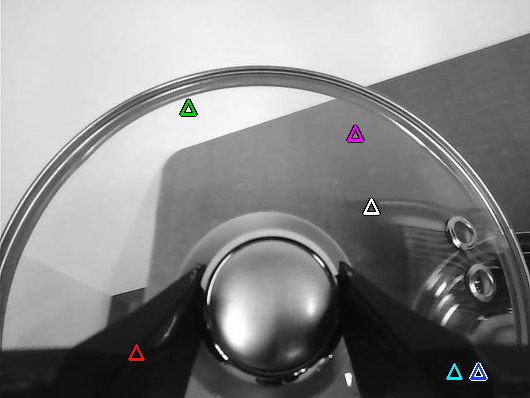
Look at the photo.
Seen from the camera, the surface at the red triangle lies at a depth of 78 mm.
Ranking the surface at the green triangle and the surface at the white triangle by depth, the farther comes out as the surface at the green triangle.
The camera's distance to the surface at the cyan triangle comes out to 62 mm.
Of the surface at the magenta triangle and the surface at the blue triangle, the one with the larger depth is the surface at the magenta triangle.
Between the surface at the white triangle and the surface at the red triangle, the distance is 548 mm.
